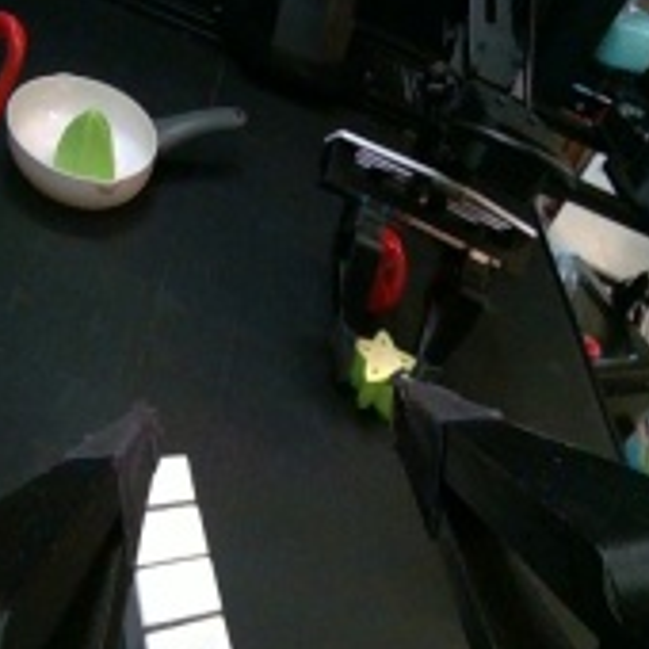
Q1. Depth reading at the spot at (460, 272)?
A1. It's 0.397m away.

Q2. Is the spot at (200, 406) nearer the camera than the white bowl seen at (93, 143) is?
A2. yep

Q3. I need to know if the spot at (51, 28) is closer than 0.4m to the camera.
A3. nope

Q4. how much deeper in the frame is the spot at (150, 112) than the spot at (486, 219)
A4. 0.189m.

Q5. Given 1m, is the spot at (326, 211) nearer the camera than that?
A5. yep

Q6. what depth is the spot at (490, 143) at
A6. 0.369m, roughly.

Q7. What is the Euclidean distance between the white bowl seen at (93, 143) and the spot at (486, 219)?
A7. Looks like 0.293m.

